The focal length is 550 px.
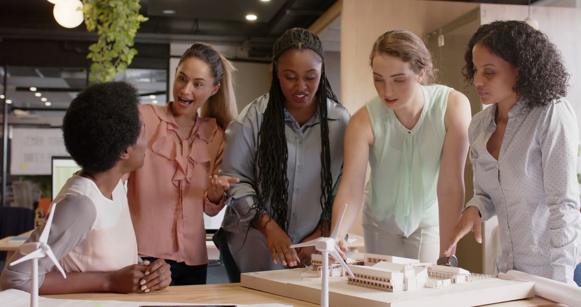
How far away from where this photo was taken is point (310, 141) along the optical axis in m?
2.07

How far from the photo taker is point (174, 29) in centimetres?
732

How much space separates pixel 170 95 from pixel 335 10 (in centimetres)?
319

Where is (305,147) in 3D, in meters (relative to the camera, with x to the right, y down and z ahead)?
(0.06, -0.02, 2.06)

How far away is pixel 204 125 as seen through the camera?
7.25 feet

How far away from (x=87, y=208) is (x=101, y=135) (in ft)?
0.73

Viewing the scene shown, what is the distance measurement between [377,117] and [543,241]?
71 cm

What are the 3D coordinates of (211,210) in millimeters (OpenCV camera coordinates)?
(-298, 215, 2088)

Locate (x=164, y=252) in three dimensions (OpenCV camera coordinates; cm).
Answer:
(-47, 36, 204)

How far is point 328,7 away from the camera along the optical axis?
5.82 m

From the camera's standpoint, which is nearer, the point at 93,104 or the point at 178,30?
the point at 93,104

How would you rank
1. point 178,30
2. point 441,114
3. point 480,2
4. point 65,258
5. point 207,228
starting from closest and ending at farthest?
point 65,258 → point 441,114 → point 207,228 → point 480,2 → point 178,30

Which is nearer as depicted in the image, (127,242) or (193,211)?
(127,242)

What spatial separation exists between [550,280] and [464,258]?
11.4 ft

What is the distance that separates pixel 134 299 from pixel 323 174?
865 millimetres

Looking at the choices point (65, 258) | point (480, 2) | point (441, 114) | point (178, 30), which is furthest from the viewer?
point (178, 30)

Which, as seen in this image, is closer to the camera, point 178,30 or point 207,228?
point 207,228

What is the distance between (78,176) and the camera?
1.58 metres

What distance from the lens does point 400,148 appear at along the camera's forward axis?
6.70 feet

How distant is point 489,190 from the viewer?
5.69 feet

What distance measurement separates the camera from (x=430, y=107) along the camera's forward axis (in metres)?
2.02

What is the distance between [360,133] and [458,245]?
330cm

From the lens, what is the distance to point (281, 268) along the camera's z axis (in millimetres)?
2053
